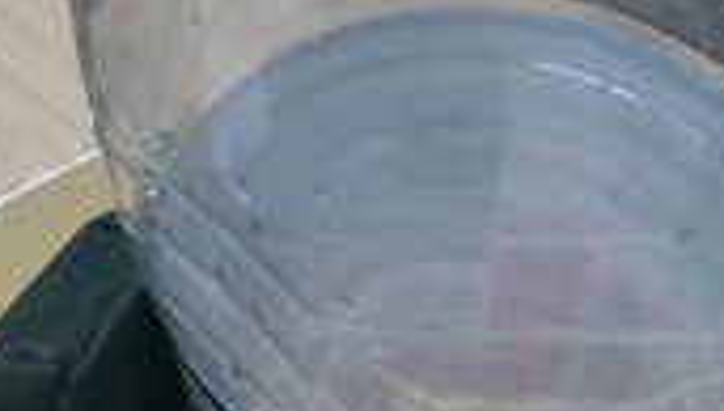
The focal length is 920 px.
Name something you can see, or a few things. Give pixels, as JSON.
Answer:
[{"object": "water bottle", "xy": [518, 112]}]

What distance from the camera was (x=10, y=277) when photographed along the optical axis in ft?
1.007

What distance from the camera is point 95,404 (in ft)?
0.236

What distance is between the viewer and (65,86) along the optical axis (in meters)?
0.581

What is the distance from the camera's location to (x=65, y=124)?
1.815 ft
